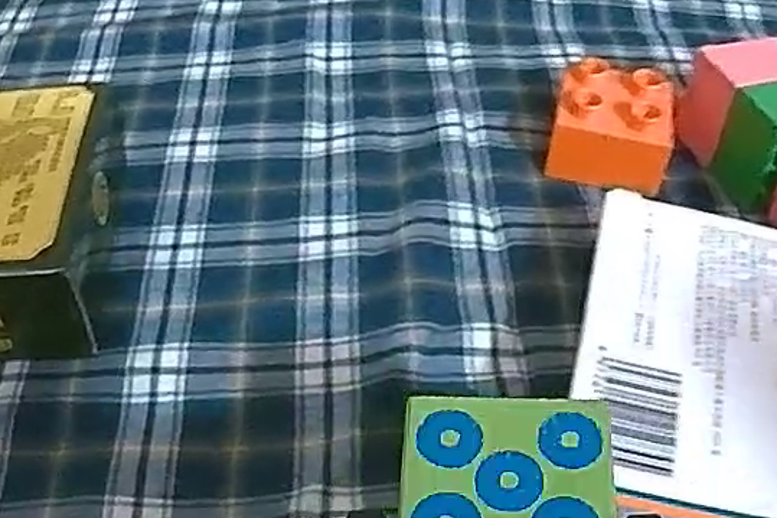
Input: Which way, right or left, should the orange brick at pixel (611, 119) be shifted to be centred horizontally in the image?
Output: left
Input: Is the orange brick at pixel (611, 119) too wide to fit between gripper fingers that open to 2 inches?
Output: no
